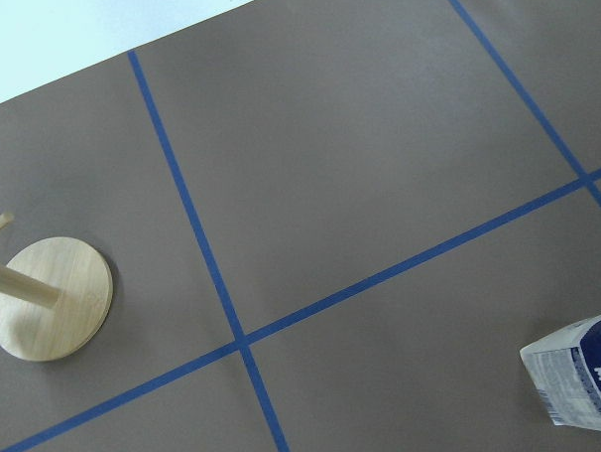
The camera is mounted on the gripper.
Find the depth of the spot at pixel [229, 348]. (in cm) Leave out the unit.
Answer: 45.6
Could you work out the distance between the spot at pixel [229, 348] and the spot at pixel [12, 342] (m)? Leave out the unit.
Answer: 0.218
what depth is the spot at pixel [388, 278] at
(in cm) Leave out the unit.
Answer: 47.0
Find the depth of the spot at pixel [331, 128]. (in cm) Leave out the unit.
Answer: 53.5
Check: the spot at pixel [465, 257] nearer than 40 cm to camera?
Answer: No.
